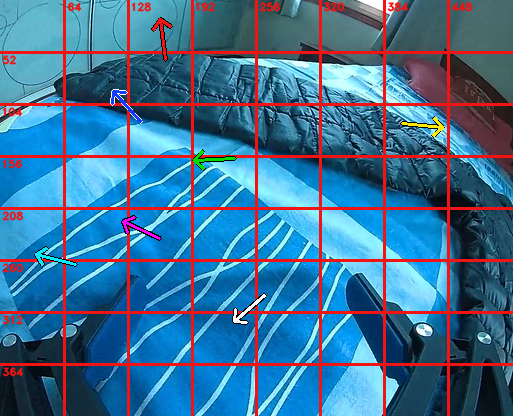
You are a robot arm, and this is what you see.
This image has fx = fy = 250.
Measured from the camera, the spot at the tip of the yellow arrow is 64.1 cm away.
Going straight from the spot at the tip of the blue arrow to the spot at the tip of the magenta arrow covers 13.9 cm.
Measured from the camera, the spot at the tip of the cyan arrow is 9.2 cm away.
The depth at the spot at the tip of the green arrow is 16.3 cm.
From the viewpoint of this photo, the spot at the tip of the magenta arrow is 12.2 cm away.
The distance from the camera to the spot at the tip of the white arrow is 10.5 cm.
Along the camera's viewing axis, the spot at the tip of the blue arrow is 18.0 cm out.
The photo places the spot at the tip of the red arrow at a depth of 125.0 cm.
